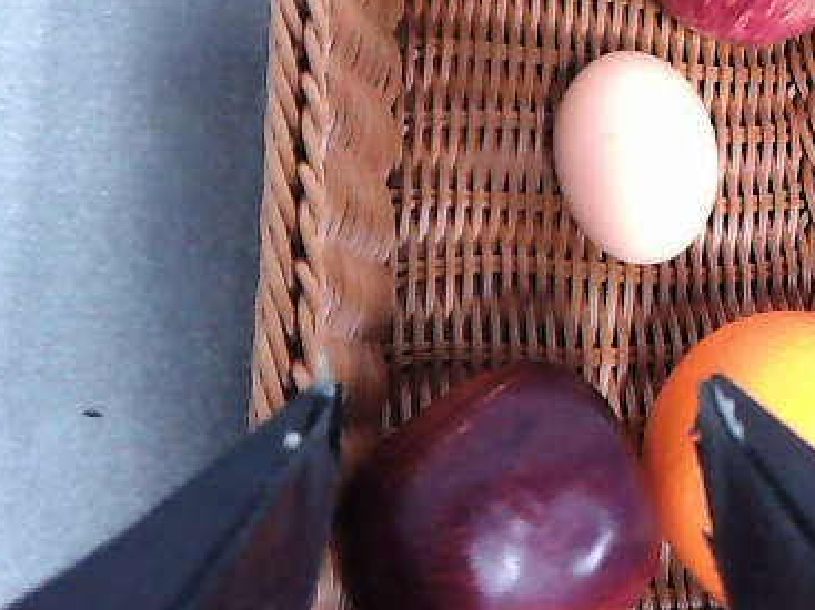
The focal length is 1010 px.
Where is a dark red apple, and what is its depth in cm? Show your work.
Pixel: (498, 522)
Opposite edges: (363, 606), (631, 453)
Span in the image = √((631 - 363)² + (606 - 453)²) = 309 px
True span ≈ 6.5 cm
Distance from the camera = focal length · true span / span in the image = 1010 · 6.5 / 309 = 21.2 cm
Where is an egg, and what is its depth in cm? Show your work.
Pixel: (631, 136)
Opposite edges: (636, 52), (636, 262)
Span in the image = 262 - 52 = 210 px
True span ≈ 5.8 cm
Distance from the camera = focal length · true span / span in the image = 1010 · 5.8 / 210 = 27.9 cm
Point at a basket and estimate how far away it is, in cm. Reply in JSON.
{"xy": [425, 258], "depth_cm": 27.6}
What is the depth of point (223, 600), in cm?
8.6
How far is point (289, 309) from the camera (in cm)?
21.0
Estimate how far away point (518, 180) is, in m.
0.29
